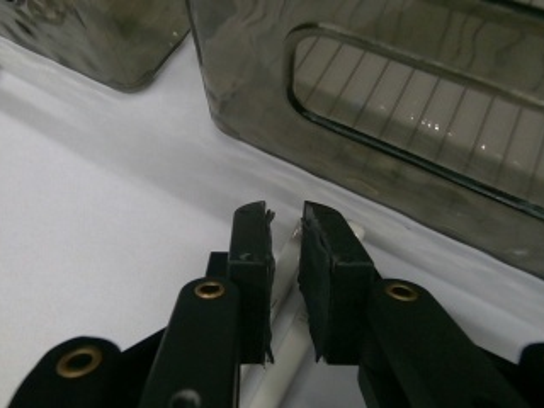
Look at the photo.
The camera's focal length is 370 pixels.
The surface at (471, 245) lies at roughly 5in from the camera.
The camera sees the surface at (475, 250) at a depth of 5in.
The segment joining the surface at (454, 237) and the surface at (147, 152) has a length of 4in.
In this image, the depth of the surface at (130, 73) is roughly 5in.
